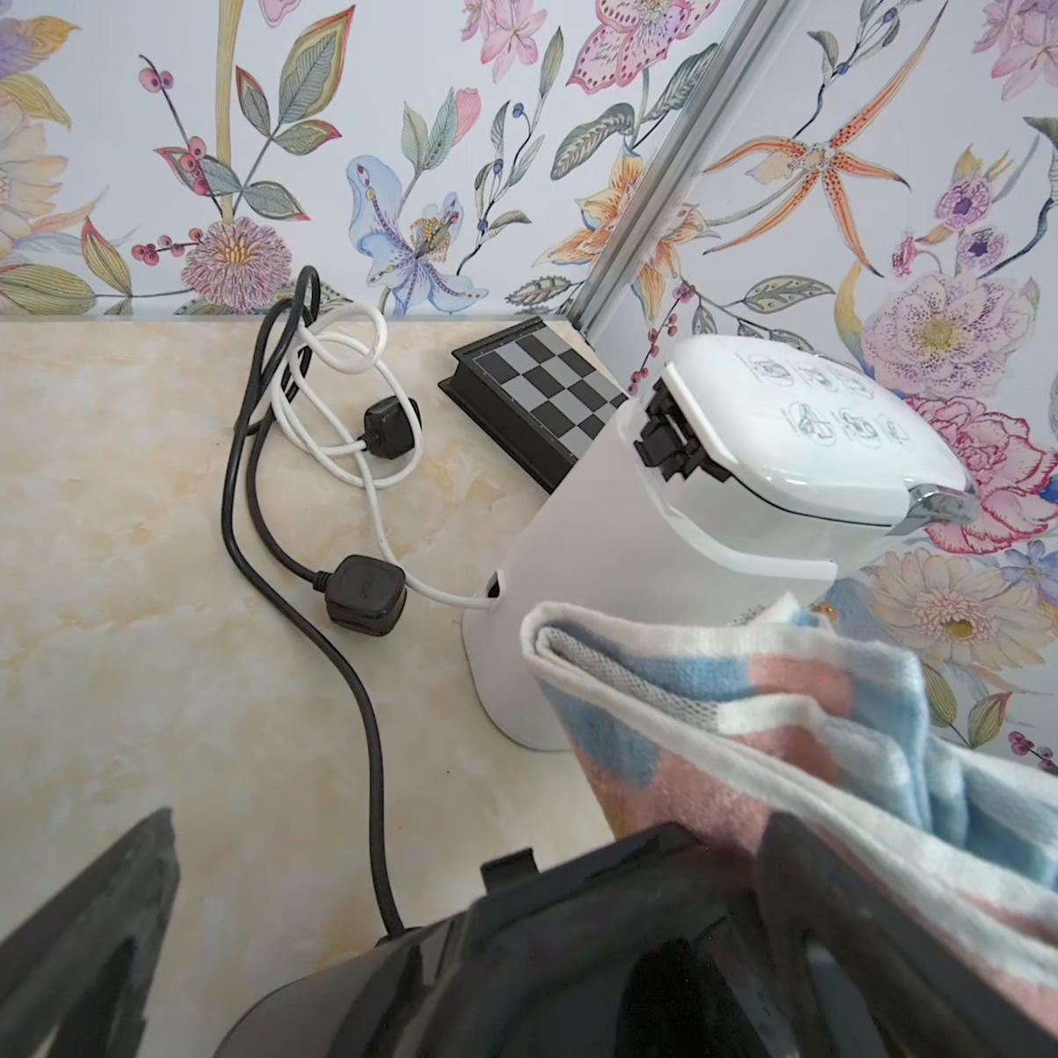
Input: is the black plug at x=364, y=589 thinner than 90 millimetres across
Output: Yes
Input: In this picture, how far from the camera is the white machine at x=752, y=479? Reply in plain English.
Output: Roughly 233 millimetres.
